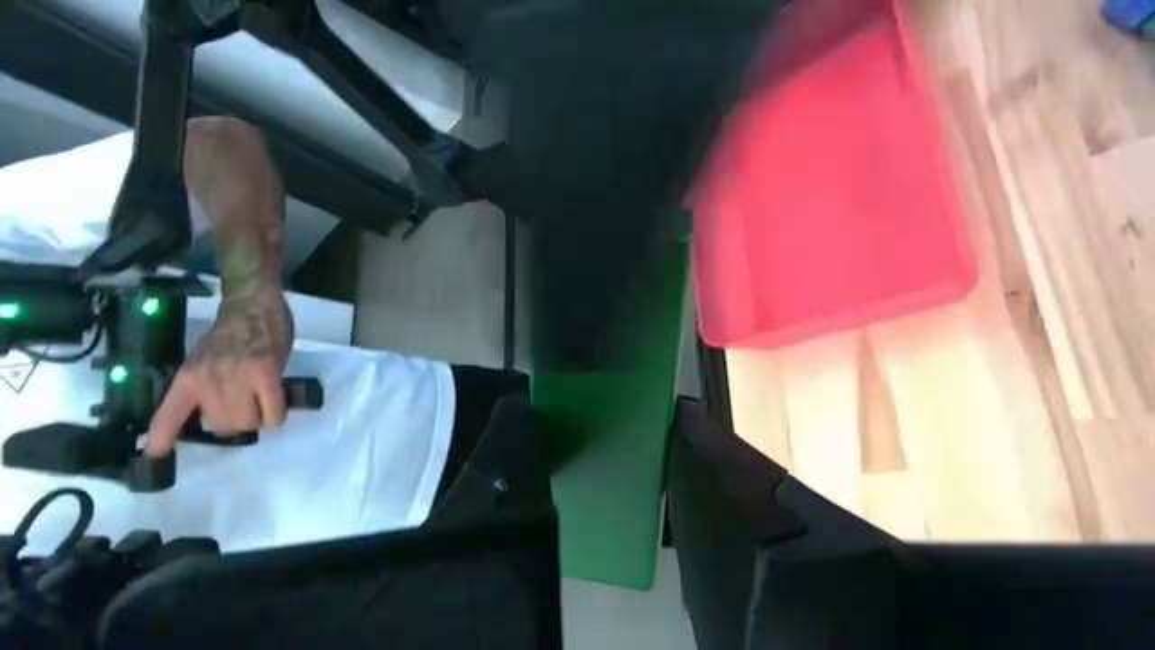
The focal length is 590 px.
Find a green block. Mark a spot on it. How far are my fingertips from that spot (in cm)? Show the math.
Where the fingertips would meet: at (644, 424), depth ~ 10.9 cm
Green block: at (610, 407), depth ~ 9.2 cm
Forward = object depth - fingertip depth = 9.2 - 10.9 = -1.7 cm
Right of the fingertips ~ -0.7 cm
Down from the fingertips ~ -0.6 cm
Distance = sqrt(forward**2 + right**2 + down**2) = sqrt((-1.7)**2 + (-0.7)**2 + (-0.6)**2) = 1.9 cm
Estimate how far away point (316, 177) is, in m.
2.973
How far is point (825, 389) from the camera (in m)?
0.444
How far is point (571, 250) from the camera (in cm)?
7.9
